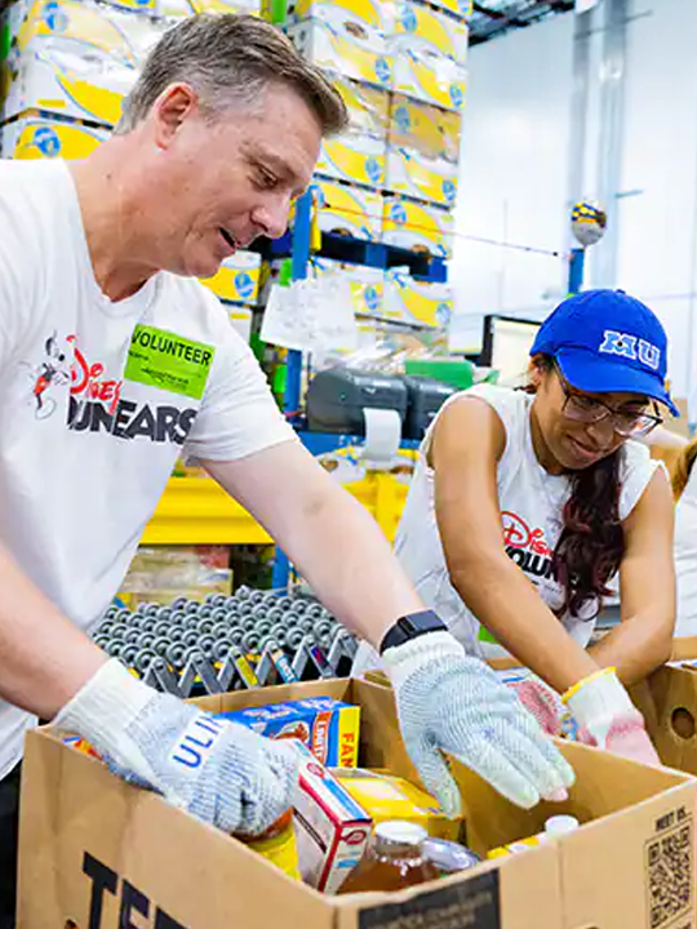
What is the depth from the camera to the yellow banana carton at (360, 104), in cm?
471.5
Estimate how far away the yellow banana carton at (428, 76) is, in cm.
485.5
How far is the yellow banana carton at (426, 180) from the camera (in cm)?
494.9
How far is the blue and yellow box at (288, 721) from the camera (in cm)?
131.2
